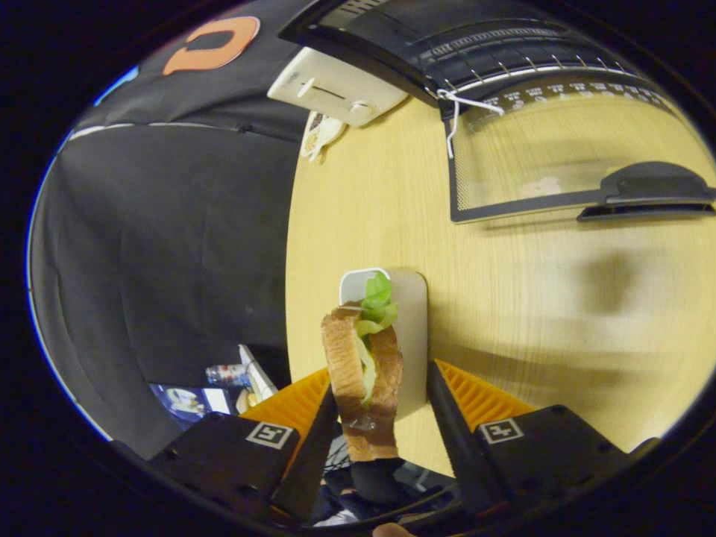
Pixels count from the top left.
Query: Which of the table at (x=535, y=298) and the surface at (x=472, y=313) is the camera farther from?
Result: The surface at (x=472, y=313)
Query: whether the surface at (x=440, y=236) is farther from the viewer than the surface at (x=317, y=406)
Result: Yes
Query: Which is farther from the spot the photo was taken from, the surface at (x=421, y=359) or the surface at (x=413, y=163)?
Result: The surface at (x=413, y=163)
Query: The surface at (x=440, y=236) is how far from the surface at (x=421, y=359), in inches?
Result: 5.0 in
Query: depth from camera for the surface at (x=503, y=415)
Answer in inches.
Result: 2.8 in
Query: Estimate the camera's range to the surface at (x=372, y=115). Answer in inches.
Result: 10.4 in
